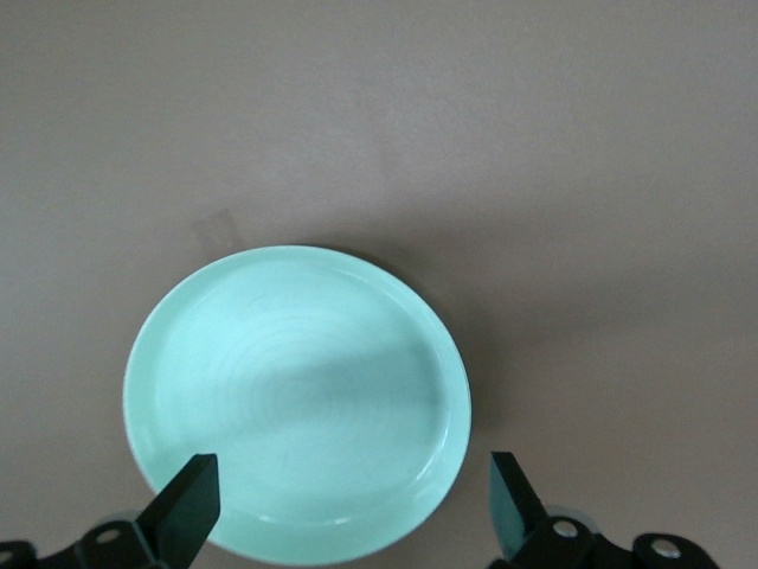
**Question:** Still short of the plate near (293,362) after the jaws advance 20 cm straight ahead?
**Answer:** No.

